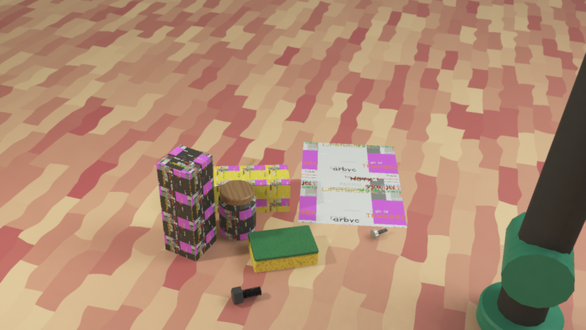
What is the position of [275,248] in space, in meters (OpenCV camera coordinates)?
(-0.030, 0.146, 1.100)

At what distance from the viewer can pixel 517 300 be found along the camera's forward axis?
0.924 meters

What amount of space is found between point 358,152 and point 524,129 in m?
0.435

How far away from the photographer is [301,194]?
1291mm

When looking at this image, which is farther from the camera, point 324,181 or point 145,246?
point 324,181

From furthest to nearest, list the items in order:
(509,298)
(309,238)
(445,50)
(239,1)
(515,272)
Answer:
(239,1) → (445,50) → (309,238) → (509,298) → (515,272)

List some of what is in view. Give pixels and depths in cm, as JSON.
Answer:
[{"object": "sponge", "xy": [282, 248], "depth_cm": 110.1}, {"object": "jar", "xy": [237, 209], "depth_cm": 111.7}, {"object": "bolt", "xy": [244, 293], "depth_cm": 103.0}]

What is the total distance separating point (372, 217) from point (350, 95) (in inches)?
20.32

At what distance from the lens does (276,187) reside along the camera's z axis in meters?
1.205

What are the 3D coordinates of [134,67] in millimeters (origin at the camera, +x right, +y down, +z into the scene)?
(-446, -273, 1767)

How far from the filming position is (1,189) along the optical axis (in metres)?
1.274

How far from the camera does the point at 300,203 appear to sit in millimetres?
1265

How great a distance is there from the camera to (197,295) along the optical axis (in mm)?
1046

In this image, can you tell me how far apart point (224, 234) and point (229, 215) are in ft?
0.173

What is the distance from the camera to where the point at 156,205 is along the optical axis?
1.246 metres

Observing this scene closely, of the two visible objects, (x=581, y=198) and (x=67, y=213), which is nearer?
(x=581, y=198)

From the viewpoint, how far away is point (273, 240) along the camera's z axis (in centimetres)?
111.7

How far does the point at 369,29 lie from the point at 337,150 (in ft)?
2.501
